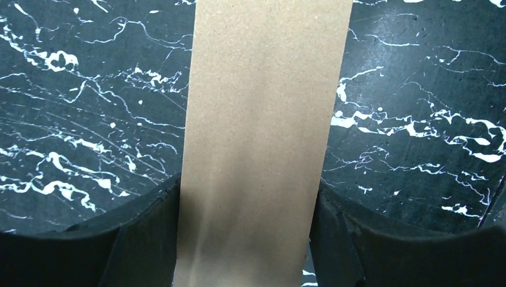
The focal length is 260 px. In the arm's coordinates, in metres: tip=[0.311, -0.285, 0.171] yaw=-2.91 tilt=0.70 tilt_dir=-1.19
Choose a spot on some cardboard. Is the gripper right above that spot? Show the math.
Cardboard: at (269, 42)
Going straight down, the gripper lands at: (244, 176)
Error right in the image ≈ 0.015 m
Error up in the image ≈ 0.066 m
Image right, in the arm's axes = (cos(yaw), sin(yaw)) = (cos(-2.91), sin(-2.91)) = (-0.973, -0.230)
Image up, in the arm's axes = (-sin(yaw), cos(yaw)) = (0.230, -0.973)
Move = error right · image right + error up · image up = 0.015 · (-0.973, -0.230) + 0.066 · (0.230, -0.973) = (0.001, -0.068) m
Target = tip + move = (0.311, -0.285) + (0.001, -0.068) = (0.312, -0.353) m
Length of the move = √(0.001² + (-0.068)²) = 0.068 m
Lined up (within 0.02 m)? 0.068 ≥ 0.02, so no
